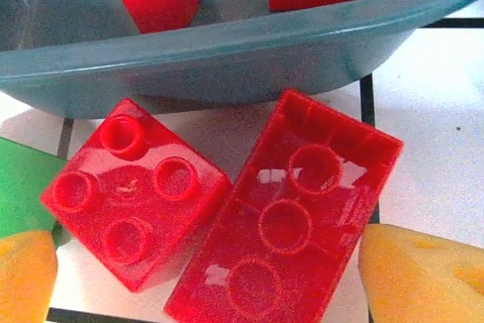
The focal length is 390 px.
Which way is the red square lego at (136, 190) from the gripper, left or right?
Left, that's it.
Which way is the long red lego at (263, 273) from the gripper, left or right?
Right, that's it.
